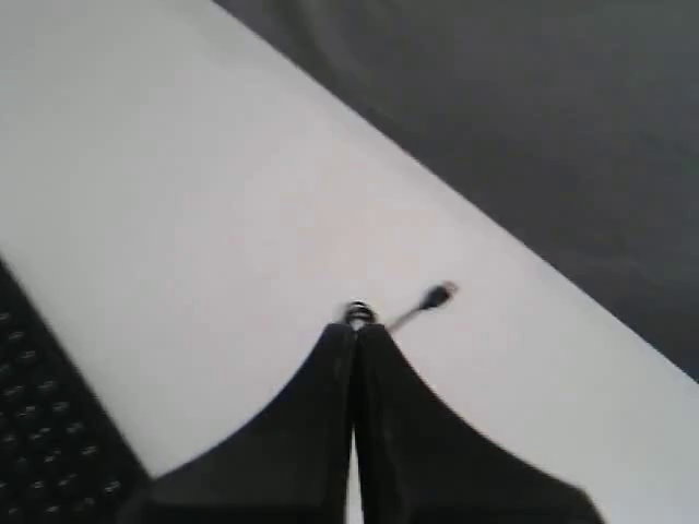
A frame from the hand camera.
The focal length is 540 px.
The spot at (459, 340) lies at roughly 455 mm from the camera.
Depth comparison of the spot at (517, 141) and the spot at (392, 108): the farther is the spot at (392, 108).
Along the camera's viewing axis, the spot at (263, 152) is 543 mm out.
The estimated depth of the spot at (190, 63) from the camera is 599 mm.
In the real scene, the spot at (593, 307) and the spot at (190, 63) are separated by 483 mm, point to point.
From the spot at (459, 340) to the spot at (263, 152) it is 264 mm.
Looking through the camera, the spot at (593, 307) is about 484 mm away.
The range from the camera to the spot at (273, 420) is 76 mm.
